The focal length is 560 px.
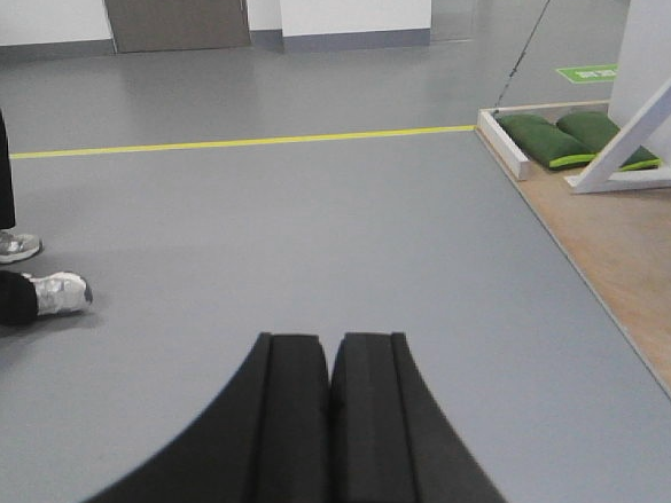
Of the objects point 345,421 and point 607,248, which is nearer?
point 345,421

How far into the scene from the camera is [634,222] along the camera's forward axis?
1.733 m

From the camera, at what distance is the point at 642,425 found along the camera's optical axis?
1149 mm

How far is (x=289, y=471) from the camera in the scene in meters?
0.100

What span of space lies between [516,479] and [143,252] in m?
1.228

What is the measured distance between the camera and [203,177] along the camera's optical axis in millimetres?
2174

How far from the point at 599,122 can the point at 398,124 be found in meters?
0.809

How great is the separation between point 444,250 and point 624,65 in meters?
1.167

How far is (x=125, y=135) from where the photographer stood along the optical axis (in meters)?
2.572

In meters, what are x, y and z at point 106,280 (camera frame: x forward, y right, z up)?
(1.646, -0.661, -0.082)

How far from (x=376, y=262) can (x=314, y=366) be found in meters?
1.511

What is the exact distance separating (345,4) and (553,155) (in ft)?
6.537

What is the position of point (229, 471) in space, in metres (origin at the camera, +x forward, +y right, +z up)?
(0.094, -0.017, -0.036)

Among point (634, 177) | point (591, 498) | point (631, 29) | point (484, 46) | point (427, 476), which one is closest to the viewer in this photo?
point (427, 476)

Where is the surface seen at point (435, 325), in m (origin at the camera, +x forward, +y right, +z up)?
(1.416, 0.247, -0.185)

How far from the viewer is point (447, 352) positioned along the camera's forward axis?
52.79 inches

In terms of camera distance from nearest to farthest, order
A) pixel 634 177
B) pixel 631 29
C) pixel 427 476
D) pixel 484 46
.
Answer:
pixel 427 476 < pixel 634 177 < pixel 631 29 < pixel 484 46

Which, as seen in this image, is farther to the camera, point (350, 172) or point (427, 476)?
point (350, 172)

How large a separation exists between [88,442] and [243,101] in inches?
80.94

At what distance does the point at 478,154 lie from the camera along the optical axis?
2.219m

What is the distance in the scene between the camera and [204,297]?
1.555m

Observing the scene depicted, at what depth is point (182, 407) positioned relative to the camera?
1243 mm

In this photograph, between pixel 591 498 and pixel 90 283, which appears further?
pixel 90 283
